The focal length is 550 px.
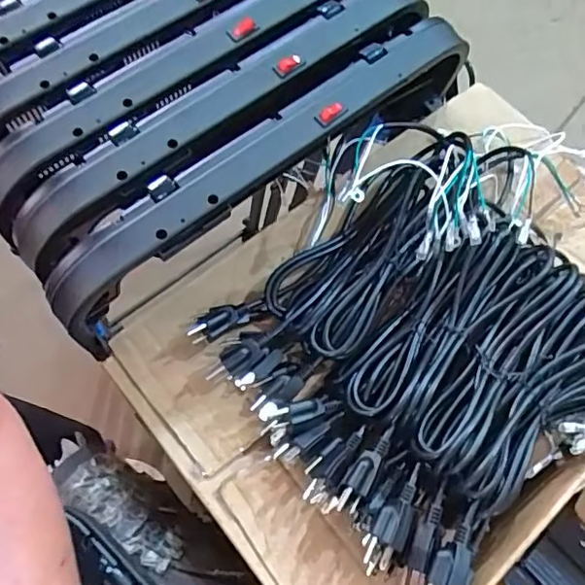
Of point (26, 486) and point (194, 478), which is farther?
point (194, 478)

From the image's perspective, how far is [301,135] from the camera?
1.567 ft

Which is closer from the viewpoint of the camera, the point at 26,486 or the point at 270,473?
the point at 26,486

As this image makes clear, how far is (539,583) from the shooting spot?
0.652 m

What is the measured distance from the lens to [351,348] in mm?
521

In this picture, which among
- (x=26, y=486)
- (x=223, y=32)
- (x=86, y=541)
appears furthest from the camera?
(x=223, y=32)

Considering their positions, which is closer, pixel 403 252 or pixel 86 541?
pixel 86 541

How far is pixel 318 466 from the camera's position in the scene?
474 mm

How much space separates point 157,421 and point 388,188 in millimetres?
345

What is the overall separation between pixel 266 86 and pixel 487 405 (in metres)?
0.343

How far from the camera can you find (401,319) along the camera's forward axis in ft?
1.769

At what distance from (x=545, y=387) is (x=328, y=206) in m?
0.276

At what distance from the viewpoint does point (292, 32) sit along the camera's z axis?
0.523 metres

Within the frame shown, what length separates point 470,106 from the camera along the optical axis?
68.9cm

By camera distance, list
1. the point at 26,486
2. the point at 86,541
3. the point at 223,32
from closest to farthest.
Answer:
the point at 26,486 → the point at 86,541 → the point at 223,32

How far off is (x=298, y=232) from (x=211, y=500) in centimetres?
28.3

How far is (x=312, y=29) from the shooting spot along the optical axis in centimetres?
52.7

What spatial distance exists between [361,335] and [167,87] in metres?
0.291

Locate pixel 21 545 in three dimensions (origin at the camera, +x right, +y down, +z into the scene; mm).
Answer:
(-171, 160, 349)

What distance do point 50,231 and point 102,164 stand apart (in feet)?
0.233

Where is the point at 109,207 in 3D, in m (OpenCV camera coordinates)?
(-0.148, -0.069, 0.446)

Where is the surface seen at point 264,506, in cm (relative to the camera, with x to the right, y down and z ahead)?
(-2.5, 19.2, 49.4)

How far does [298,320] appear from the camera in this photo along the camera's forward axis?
0.516m
